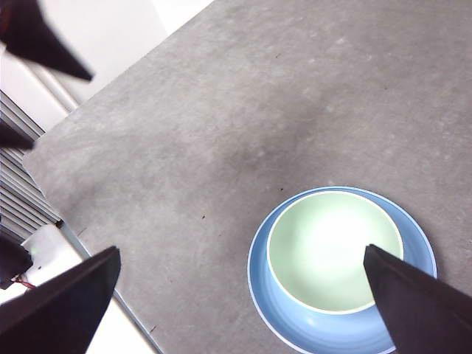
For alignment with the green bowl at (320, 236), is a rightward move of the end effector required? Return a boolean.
True
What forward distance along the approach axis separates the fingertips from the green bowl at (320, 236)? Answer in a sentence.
The along-axis distance from the fingertips to the green bowl at (320, 236) works out to 9.9 in.
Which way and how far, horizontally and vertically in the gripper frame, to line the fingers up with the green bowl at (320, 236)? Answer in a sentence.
The in-plane displacement from the gripper axis to the green bowl at (320, 236) amounts to 3.8 in right and 5.8 in down.
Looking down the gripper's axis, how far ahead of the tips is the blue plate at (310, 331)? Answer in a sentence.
In the pointing direction, the distance still to close between the jaws and the blue plate at (310, 331) is 6.5 in.
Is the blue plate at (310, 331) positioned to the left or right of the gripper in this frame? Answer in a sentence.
In this image, the blue plate at (310, 331) sits on the gripper's right.
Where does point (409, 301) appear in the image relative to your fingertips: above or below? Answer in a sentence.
In the image, point (409, 301) is below the fingertips.
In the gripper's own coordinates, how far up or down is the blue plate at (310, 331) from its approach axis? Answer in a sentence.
The TCP, moving up or down in the tool frame to center on the blue plate at (310, 331), needs to go 8.2 in down.
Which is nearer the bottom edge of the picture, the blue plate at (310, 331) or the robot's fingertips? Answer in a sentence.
The blue plate at (310, 331) is nearer the bottom of the picture than the robot's fingertips.
